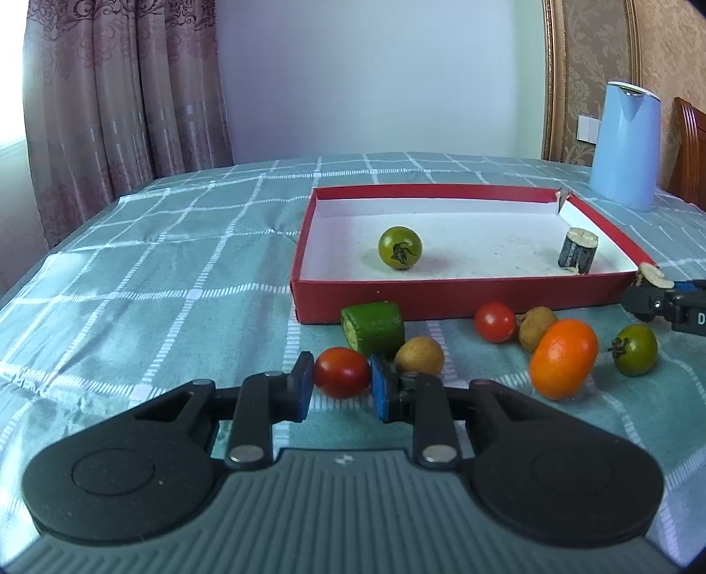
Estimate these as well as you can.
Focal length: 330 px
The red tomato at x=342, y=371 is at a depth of 6 in.
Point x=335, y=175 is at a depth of 20 in.
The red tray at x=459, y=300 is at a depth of 8 in.
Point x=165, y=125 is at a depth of 33 in.
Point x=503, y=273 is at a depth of 10 in.
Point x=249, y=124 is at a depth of 46 in.
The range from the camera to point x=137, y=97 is 29 in.
